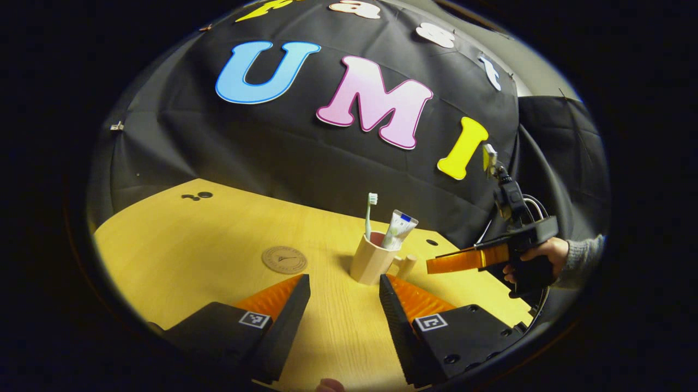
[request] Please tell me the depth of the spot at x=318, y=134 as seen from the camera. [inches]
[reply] Around 19.4 inches
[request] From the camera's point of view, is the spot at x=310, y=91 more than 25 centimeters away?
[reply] Yes
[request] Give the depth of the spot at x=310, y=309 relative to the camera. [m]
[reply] Around 0.202 meters
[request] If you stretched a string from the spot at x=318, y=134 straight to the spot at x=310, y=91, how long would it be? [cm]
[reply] Around 16.3 centimeters
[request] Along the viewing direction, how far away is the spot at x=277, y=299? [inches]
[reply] Around 3.8 inches
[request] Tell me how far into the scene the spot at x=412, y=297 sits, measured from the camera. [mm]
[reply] Around 103 millimeters
